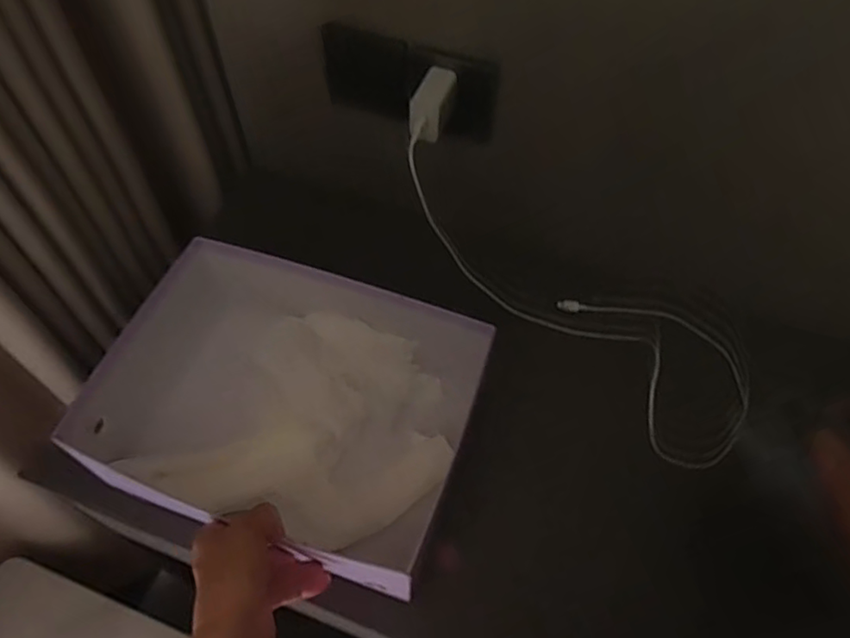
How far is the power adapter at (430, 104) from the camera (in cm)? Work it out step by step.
Edge pixels: (440, 67), (419, 140)
Actual size ≈ 7.0 cm
Size in the image = √((440 - 419)² + (140 - 67)²) = 76 px
Focal length ≈ 630 px
Distance from the camera = focal length × actual size / size in the image = 630 × 7.0 / 76 = 58.0 cm
